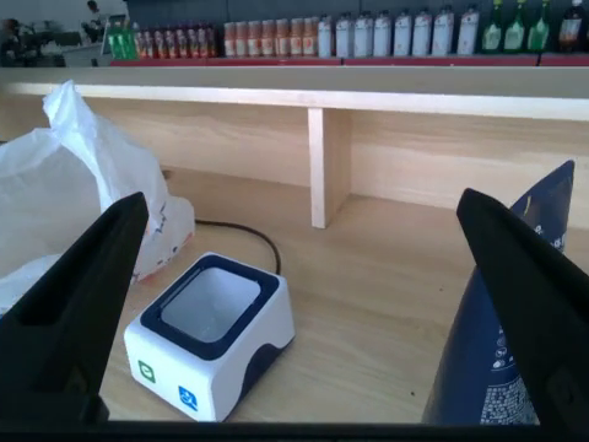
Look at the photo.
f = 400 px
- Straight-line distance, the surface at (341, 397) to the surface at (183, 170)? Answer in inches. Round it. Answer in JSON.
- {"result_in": 20}
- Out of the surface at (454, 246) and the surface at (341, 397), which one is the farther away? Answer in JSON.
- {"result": "surface at (454, 246)"}
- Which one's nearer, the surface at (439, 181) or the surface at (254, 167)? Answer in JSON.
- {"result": "surface at (439, 181)"}
